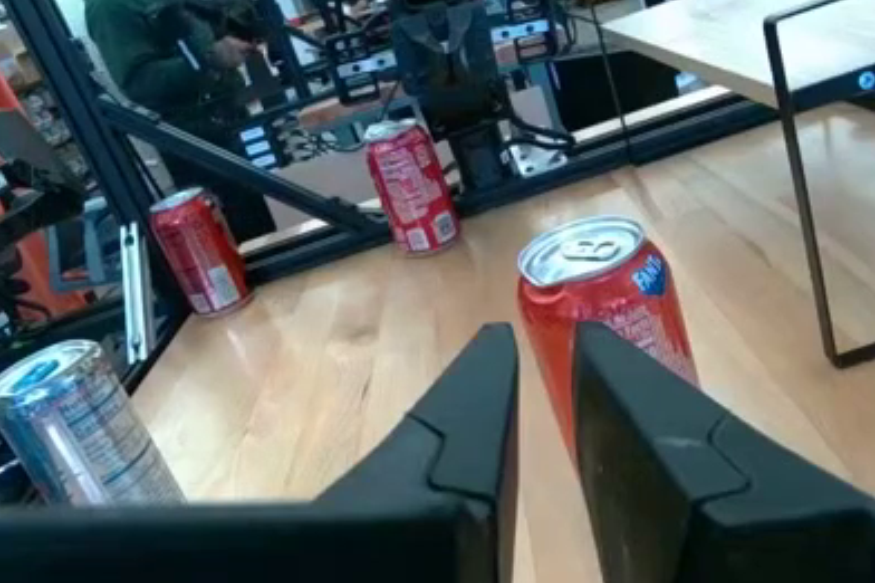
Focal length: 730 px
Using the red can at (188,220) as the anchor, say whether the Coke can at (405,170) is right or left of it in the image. Right.
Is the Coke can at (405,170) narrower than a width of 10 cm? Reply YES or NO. YES.
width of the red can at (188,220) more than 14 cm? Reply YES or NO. NO.
